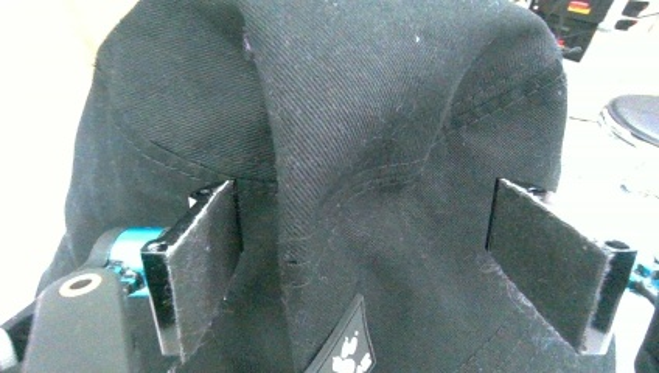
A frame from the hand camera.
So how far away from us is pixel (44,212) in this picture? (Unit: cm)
23.3 centimetres.
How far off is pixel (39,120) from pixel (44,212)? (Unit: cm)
14.5 centimetres.
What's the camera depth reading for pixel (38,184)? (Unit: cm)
25.5 centimetres.
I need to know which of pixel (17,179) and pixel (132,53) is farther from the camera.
Pixel (17,179).
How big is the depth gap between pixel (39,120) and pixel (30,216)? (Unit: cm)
9.3 centimetres.
